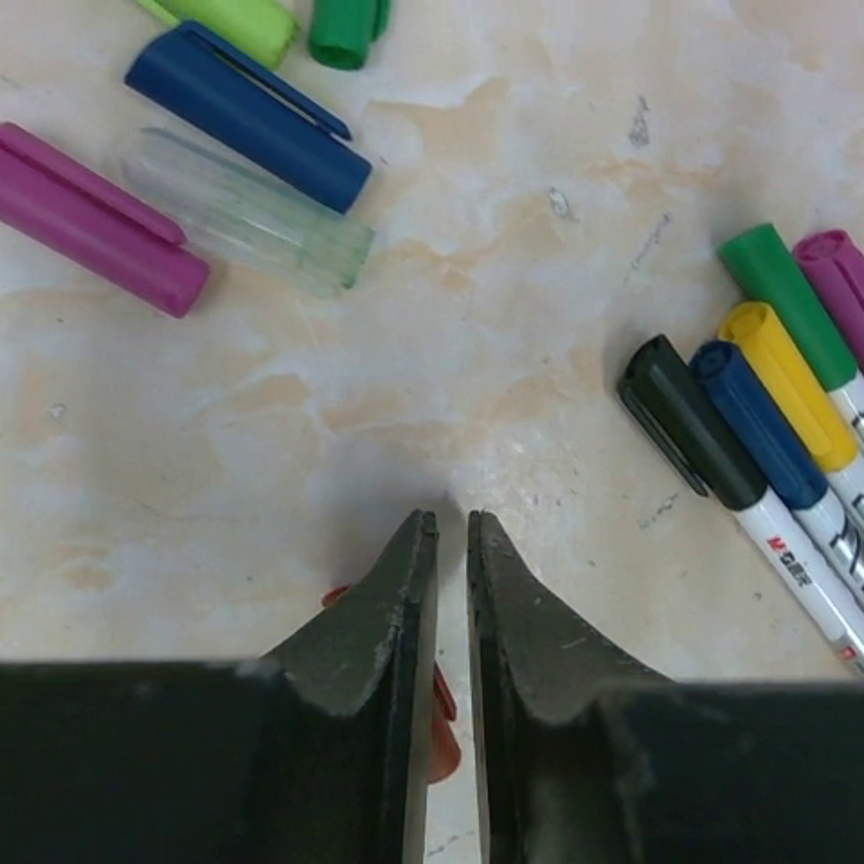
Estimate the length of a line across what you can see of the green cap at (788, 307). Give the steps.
True span: about 4.0 cm
Endpoints: (740, 234), (840, 384)
Span in the image = sqrt((840 - 740)^2 + (384 - 234)^2) = 180 px
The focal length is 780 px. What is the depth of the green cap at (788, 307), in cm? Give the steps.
Distance = focal length * true span / span in the image = 780 * 4.0 / 180 = 17.3 cm
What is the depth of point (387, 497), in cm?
15.1
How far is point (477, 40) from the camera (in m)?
0.150
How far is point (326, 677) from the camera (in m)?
0.075
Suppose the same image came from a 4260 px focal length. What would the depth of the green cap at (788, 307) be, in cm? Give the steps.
Distance = focal length * true span / span in the image = 4260 * 4.0 / 180 = 94.7 cm
